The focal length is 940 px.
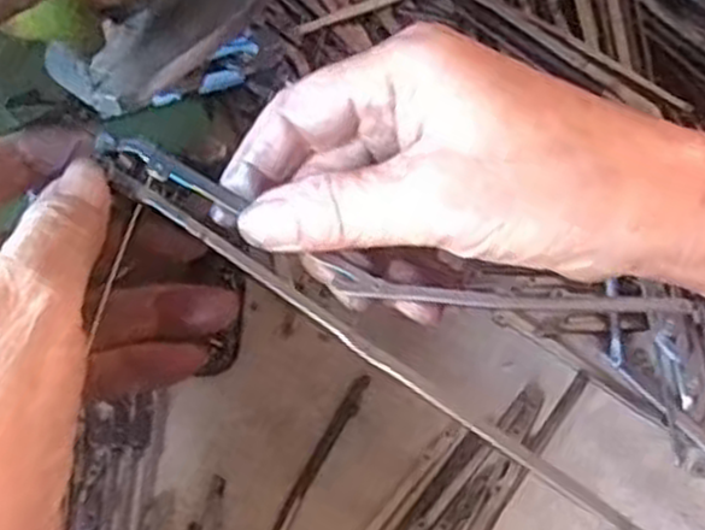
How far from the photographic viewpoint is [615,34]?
346mm

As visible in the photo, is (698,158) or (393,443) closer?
(698,158)

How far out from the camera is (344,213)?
0.800ft

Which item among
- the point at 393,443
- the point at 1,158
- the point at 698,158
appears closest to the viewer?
the point at 698,158

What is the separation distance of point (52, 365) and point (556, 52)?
0.219 meters

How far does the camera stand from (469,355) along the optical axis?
0.305 meters

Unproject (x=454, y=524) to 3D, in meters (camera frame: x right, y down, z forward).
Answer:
(0.029, 0.074, 0.267)

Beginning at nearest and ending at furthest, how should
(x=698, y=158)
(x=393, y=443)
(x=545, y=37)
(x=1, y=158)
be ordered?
(x=698, y=158) < (x=1, y=158) < (x=393, y=443) < (x=545, y=37)

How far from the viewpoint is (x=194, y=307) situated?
264 mm

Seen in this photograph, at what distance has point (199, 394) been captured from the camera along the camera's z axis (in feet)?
0.975

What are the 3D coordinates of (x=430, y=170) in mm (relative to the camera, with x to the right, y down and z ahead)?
(19, -23, 233)

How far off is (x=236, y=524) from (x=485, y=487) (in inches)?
2.88

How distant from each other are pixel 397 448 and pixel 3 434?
0.430ft

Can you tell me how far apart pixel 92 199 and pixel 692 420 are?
0.190 metres

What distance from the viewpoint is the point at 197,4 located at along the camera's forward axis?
25.9cm

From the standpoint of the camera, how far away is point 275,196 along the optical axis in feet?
0.836

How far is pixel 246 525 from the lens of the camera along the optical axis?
273 mm

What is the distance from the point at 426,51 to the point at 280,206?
0.185 feet

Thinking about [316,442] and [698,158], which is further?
[316,442]

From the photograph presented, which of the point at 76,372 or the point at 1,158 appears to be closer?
the point at 76,372

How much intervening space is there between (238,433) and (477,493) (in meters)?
0.075

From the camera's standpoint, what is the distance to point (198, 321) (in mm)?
263

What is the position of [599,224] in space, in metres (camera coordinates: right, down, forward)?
(0.060, -0.010, 0.229)
